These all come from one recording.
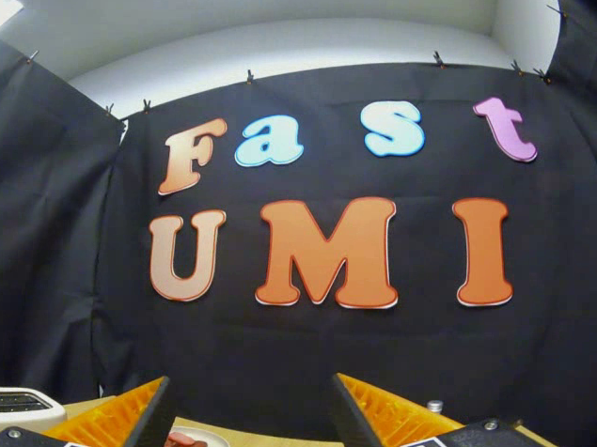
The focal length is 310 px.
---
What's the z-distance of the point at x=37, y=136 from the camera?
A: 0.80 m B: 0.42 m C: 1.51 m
A: 0.80 m
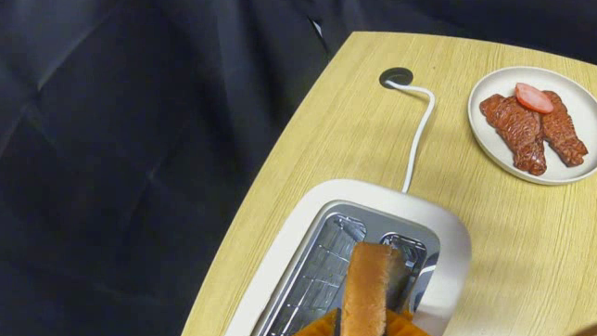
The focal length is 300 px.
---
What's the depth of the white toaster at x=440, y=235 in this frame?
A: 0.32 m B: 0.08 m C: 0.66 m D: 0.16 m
D: 0.16 m
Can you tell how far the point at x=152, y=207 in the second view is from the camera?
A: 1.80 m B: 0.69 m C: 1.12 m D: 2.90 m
B: 0.69 m
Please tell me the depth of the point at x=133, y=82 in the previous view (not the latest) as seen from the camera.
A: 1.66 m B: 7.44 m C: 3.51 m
A: 1.66 m
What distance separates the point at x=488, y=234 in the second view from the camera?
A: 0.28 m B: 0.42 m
A: 0.28 m
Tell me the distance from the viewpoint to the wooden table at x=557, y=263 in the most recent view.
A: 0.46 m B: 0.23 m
B: 0.23 m
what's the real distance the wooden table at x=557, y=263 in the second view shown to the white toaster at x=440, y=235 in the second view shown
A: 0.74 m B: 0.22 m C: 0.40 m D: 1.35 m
B: 0.22 m
